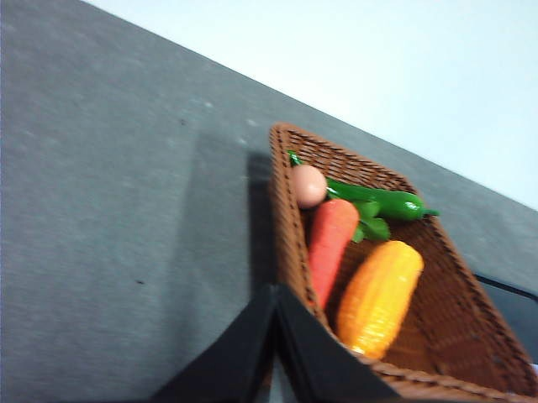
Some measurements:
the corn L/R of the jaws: Right.
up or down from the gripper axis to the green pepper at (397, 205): Down.
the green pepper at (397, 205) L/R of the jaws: Right.
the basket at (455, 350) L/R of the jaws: Right.
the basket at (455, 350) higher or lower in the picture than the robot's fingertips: Lower.
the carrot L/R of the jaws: Right.
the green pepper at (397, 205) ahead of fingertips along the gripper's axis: 276 millimetres.
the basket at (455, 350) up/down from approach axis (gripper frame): Down by 150 millimetres.
